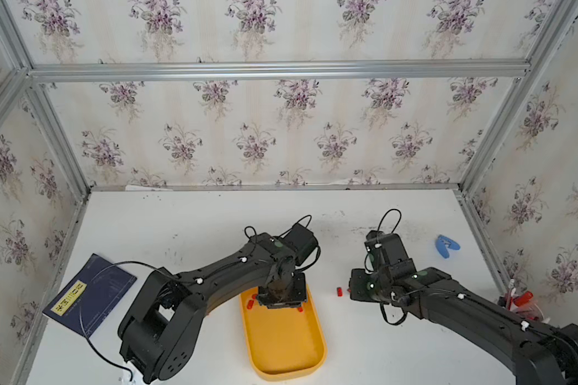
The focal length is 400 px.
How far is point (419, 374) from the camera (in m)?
0.872
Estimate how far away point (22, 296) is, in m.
0.968
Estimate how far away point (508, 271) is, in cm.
109.8
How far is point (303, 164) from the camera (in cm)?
121.3
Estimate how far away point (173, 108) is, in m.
1.066
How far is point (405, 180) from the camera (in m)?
1.264
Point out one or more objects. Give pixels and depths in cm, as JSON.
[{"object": "blue plastic clip", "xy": [443, 243], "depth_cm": 108.2}, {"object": "pink pen holder cup", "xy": [522, 301], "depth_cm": 86.1}]
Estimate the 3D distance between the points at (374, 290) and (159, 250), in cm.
58.0
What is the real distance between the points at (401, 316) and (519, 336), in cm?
26.0
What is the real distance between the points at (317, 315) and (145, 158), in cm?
67.2
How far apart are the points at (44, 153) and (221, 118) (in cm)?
47.9
